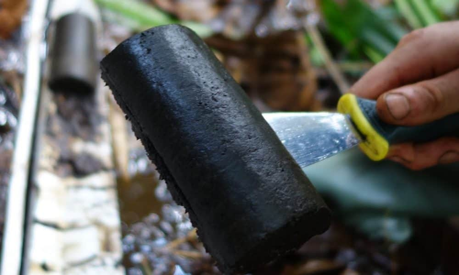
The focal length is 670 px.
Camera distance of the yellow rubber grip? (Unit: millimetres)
approximately 402 millimeters
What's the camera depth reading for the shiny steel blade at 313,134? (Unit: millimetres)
approximately 396 millimeters
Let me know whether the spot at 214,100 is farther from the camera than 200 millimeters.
yes
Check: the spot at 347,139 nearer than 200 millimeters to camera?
no
